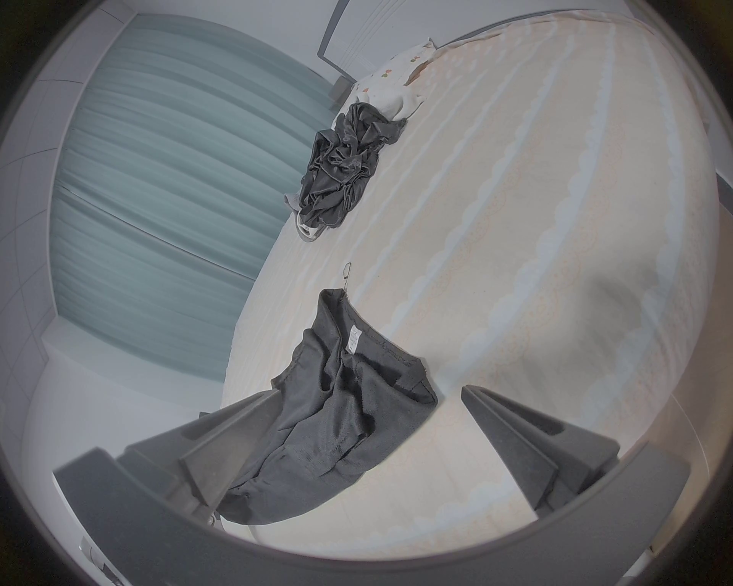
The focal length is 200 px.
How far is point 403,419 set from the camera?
0.425ft

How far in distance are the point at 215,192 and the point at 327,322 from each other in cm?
162.4

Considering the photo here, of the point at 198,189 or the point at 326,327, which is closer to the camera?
the point at 326,327

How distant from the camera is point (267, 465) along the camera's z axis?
0.263 metres

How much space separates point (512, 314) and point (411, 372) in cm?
8.2

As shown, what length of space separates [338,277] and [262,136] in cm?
152.3

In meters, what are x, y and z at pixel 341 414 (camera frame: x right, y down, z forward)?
(-0.023, 0.113, 0.167)

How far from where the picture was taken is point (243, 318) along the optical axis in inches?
46.16

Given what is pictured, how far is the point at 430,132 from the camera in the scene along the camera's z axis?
10.23 inches

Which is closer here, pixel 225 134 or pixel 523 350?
pixel 523 350

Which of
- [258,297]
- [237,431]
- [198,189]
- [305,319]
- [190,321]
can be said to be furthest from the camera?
[190,321]

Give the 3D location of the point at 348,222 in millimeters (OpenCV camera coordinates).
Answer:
(-34, -135, 360)

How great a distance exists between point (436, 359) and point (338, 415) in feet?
0.349

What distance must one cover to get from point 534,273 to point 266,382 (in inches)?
19.92

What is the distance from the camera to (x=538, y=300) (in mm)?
97

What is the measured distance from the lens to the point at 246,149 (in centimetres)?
109.0

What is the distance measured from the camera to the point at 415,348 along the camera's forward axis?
0.157 metres

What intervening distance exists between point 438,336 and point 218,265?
74.12 inches

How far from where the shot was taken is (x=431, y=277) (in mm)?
172

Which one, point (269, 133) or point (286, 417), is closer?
point (286, 417)

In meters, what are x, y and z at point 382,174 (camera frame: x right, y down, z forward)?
(0.030, -0.219, 0.332)

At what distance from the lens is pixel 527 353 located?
9.3 cm

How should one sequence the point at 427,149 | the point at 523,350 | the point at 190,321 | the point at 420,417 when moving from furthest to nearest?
the point at 190,321
the point at 427,149
the point at 420,417
the point at 523,350
